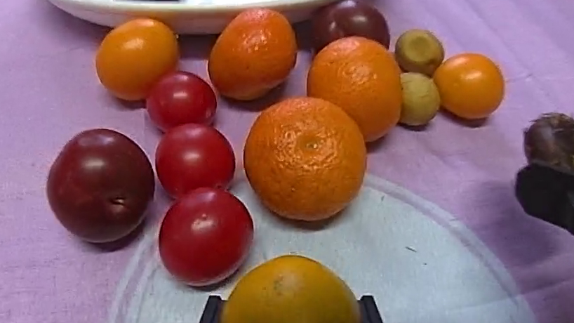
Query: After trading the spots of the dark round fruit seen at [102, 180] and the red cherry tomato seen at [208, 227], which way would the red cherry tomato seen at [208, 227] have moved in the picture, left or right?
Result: Left.
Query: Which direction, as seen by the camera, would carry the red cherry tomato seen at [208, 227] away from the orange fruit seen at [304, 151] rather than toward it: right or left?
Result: Left.
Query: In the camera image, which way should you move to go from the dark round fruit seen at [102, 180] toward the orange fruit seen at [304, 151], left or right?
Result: Right.
